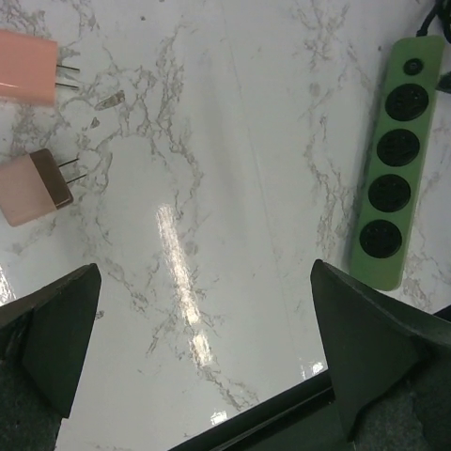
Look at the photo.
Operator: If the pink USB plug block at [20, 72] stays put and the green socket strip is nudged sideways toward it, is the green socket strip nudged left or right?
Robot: Left
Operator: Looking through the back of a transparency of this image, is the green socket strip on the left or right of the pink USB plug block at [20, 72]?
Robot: Left
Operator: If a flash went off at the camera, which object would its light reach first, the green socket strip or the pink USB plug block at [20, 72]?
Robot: The pink USB plug block
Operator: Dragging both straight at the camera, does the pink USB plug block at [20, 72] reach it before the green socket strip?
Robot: Yes
